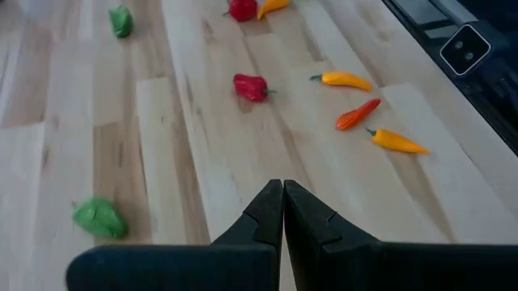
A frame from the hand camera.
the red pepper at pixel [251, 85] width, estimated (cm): 2.5
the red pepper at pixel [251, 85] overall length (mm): 43
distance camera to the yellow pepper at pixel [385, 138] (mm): 256
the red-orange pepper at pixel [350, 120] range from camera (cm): 26.5
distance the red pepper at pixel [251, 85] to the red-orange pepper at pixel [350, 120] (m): 0.106
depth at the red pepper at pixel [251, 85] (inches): 10.6
